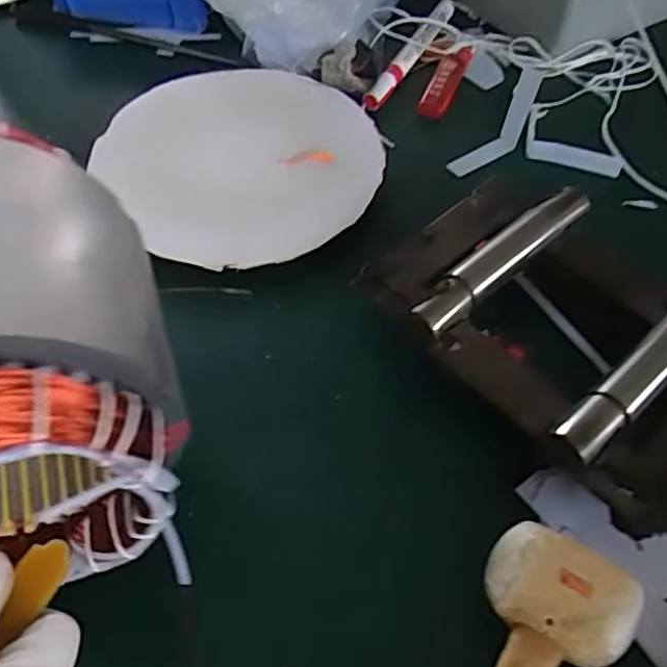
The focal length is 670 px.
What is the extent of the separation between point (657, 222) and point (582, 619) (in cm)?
29.8

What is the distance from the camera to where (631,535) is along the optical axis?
30.4 centimetres

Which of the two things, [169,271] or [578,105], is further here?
[578,105]

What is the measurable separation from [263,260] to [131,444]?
20.0 cm

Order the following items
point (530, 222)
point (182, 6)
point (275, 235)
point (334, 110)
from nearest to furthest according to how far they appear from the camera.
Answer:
point (530, 222), point (275, 235), point (334, 110), point (182, 6)

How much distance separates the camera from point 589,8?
50.6cm

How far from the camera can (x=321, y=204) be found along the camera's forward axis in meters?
0.429

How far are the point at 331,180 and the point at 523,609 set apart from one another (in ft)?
0.934

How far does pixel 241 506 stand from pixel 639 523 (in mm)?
186

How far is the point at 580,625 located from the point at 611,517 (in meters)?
0.065

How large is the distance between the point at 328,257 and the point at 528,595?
0.222 meters

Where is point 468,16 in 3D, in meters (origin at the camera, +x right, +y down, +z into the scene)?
(0.117, -0.275, 0.583)

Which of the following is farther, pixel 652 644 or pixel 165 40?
pixel 165 40

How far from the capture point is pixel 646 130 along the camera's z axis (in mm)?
506

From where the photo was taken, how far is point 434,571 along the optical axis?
0.312 meters

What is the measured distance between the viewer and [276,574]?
31.4cm

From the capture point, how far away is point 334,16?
472 millimetres

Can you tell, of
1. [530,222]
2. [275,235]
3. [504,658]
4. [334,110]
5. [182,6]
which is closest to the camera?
[504,658]

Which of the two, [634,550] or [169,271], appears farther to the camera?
[169,271]

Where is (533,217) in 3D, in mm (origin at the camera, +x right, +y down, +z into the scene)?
(112, -65, 377)

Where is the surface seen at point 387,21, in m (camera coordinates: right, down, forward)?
(0.044, -0.254, 0.546)

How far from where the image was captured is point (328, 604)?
30.7 centimetres

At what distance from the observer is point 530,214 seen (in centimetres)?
37.9
